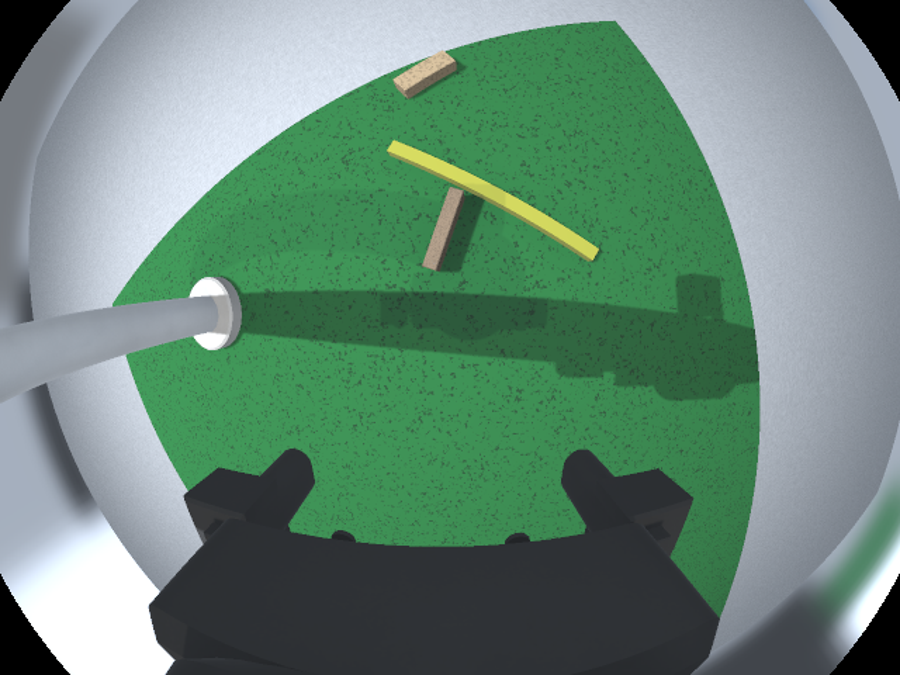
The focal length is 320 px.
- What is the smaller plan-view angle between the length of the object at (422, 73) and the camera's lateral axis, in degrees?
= 37
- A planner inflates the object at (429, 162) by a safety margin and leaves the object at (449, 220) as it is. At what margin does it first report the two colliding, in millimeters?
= 9
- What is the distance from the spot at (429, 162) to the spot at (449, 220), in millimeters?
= 68
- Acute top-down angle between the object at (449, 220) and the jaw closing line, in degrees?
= 71
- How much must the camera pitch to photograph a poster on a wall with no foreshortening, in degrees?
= 80
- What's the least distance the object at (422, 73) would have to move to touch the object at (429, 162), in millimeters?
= 59
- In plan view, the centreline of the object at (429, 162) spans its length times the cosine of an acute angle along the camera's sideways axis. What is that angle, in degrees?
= 29
